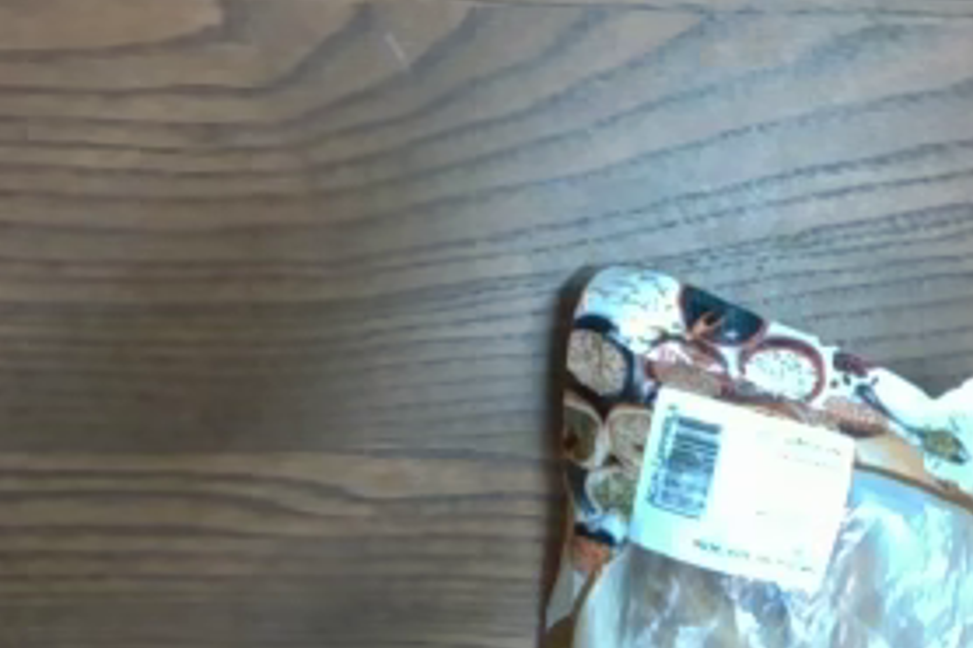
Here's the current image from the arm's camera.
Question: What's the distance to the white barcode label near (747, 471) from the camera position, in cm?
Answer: 27.1 centimetres.

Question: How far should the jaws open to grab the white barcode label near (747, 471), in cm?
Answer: 4.8 centimetres.

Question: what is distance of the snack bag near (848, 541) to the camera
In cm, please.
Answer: 27.2 centimetres.

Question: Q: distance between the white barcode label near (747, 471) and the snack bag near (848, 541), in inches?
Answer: 1.2 inches.

